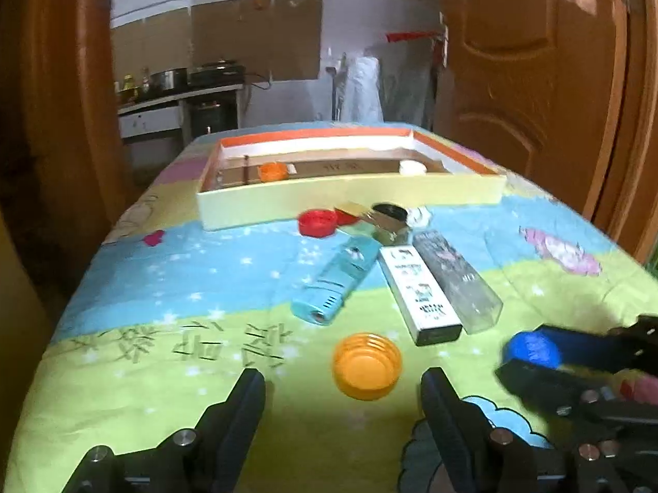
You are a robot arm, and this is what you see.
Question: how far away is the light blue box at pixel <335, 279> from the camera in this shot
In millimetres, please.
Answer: 178 millimetres

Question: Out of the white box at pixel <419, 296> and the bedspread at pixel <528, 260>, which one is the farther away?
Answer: the bedspread

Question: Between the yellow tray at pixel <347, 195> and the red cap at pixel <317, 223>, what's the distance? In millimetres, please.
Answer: 39 millimetres

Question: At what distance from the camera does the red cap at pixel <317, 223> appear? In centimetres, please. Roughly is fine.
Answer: 24 centimetres

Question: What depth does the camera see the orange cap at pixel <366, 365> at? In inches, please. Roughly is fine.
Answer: 5 inches

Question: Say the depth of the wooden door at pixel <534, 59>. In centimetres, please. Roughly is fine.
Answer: 53 centimetres

